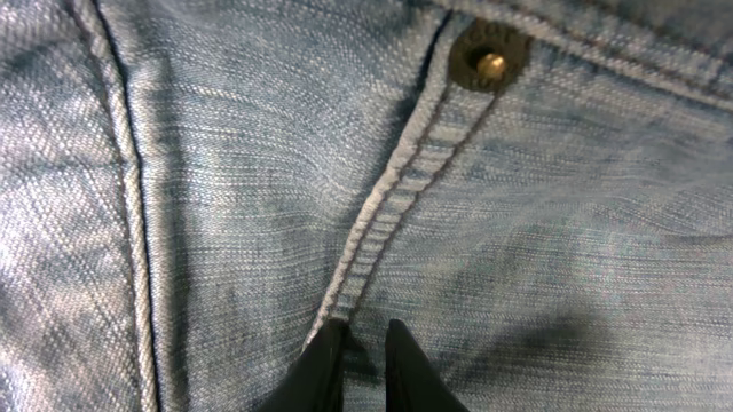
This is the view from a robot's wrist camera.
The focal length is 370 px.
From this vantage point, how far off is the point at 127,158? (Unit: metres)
0.109 metres
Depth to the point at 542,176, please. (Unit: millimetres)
129 millimetres
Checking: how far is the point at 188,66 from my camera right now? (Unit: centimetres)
11.5 centimetres
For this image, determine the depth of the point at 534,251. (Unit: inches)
5.3 inches
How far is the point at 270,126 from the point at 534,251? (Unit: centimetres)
10.1 centimetres
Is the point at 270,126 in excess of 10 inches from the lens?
No
